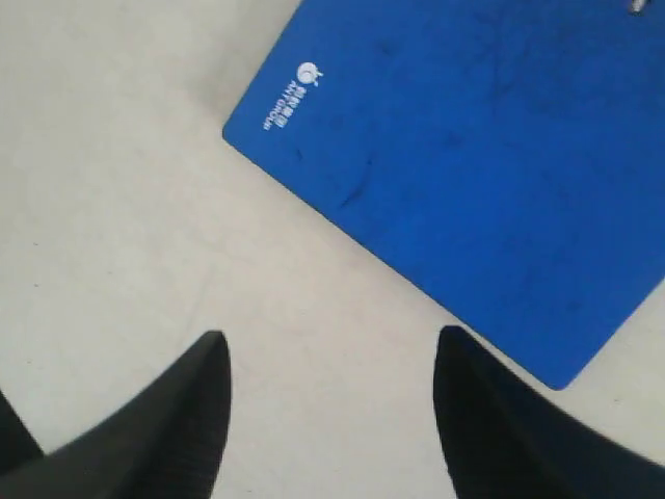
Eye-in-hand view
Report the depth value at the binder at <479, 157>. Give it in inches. Approximately 8 in.
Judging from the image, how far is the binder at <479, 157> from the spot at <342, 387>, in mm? Approximately 122 mm.
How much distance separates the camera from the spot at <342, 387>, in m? Approximately 0.24 m.
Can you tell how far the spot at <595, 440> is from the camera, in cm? Approximately 7 cm.
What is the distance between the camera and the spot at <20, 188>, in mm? Approximately 310 mm.
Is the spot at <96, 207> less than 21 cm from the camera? No.
